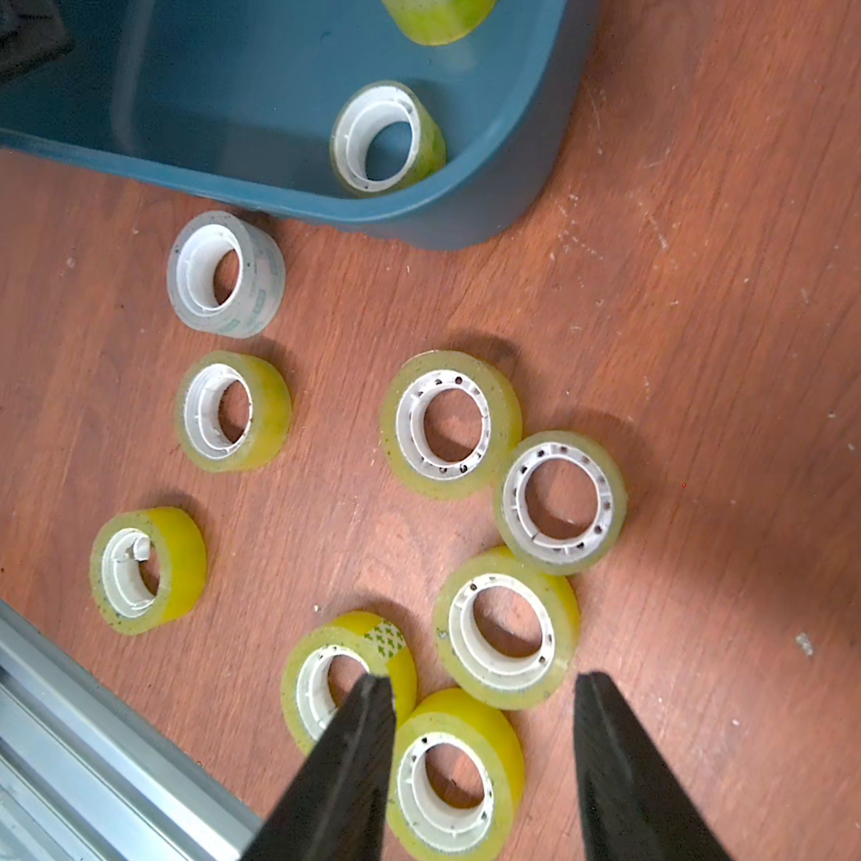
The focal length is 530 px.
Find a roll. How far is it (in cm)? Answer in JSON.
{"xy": [155, 536], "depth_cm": 21.8}
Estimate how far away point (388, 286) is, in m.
0.207
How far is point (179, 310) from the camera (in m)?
0.217
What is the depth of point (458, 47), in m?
0.197
